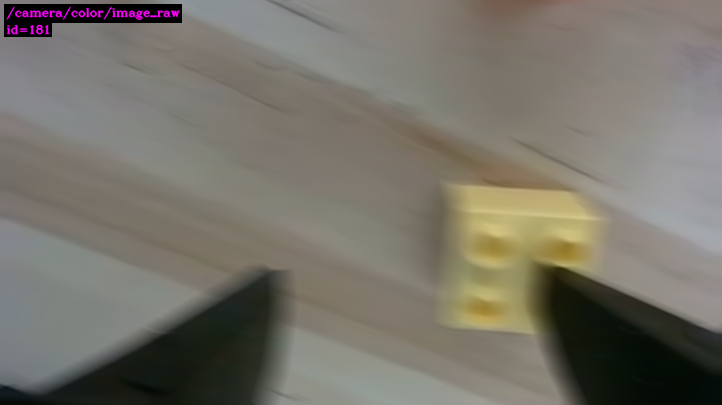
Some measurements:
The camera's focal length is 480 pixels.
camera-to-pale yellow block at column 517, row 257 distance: 107 mm
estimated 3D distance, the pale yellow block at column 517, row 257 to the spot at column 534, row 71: 43 mm
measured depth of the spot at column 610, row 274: 127 mm
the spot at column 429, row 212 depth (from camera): 126 mm
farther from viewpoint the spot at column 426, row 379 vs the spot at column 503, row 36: the spot at column 426, row 379
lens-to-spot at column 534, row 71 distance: 112 mm
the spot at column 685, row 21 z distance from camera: 105 mm
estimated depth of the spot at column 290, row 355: 145 mm
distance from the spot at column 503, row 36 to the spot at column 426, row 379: 98 mm
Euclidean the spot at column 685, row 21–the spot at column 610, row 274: 64 mm
